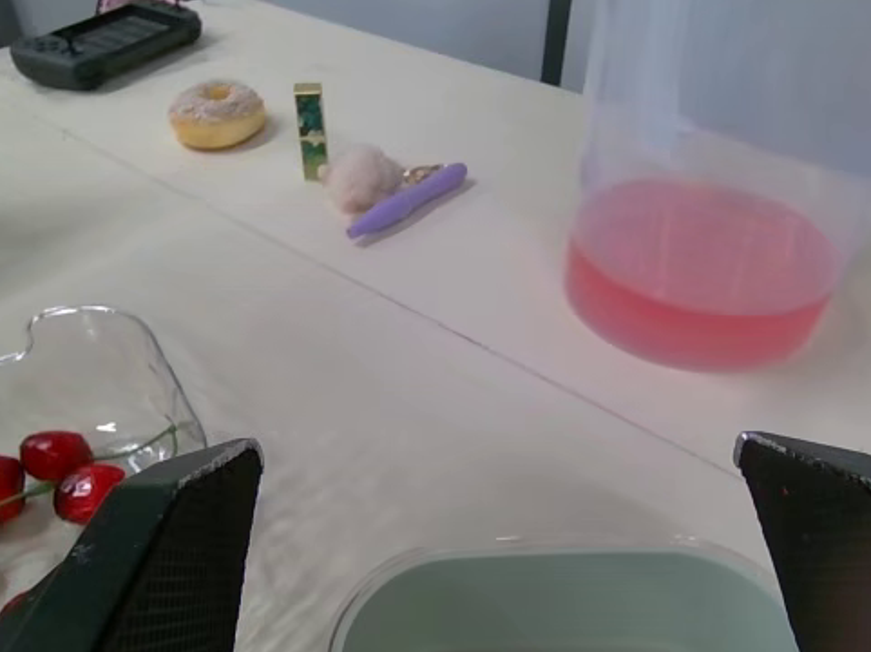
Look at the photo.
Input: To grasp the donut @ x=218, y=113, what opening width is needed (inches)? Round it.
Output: Maybe 3 inches.
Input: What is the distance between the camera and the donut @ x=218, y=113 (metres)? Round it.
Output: About 0.60 metres from the camera.
